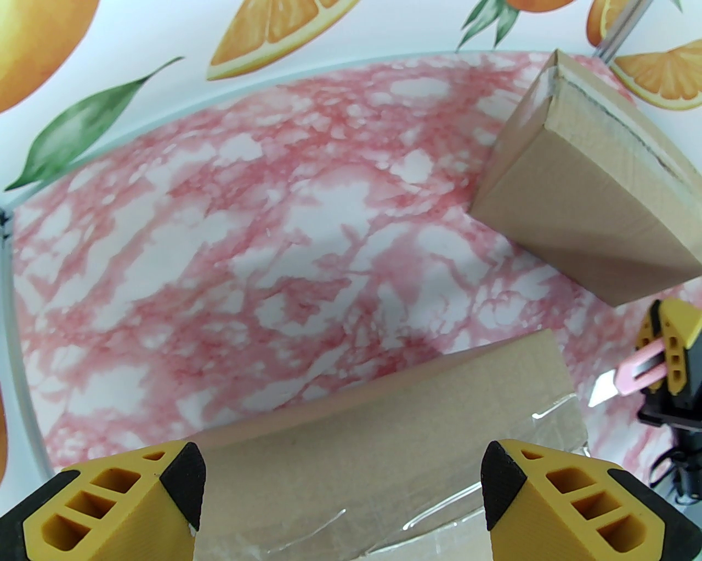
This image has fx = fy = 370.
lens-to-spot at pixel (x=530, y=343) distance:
161 mm
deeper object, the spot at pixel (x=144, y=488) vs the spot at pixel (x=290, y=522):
The spot at pixel (x=290, y=522)
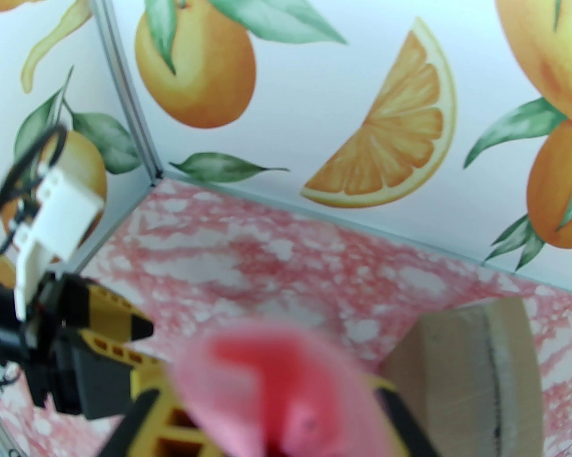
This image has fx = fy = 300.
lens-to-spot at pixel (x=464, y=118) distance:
305 mm
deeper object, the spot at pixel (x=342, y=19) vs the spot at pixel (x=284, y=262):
The spot at pixel (x=284, y=262)
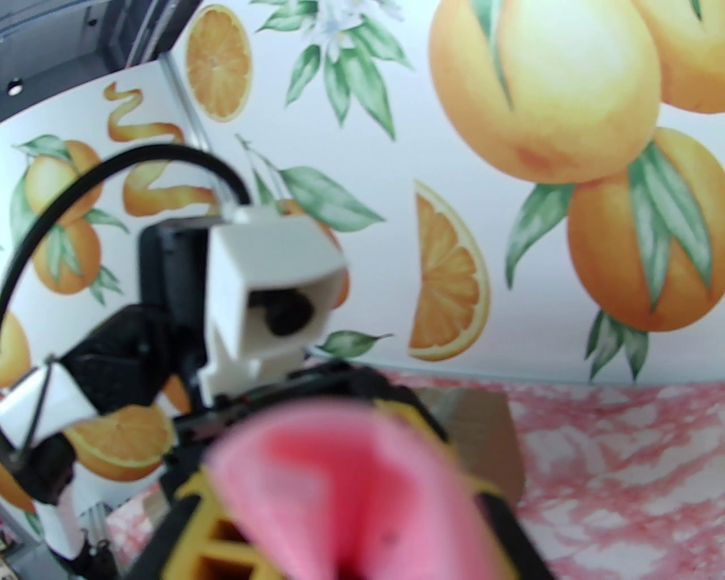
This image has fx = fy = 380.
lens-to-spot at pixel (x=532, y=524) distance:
306 mm
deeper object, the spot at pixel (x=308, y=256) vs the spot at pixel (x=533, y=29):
The spot at pixel (x=533, y=29)
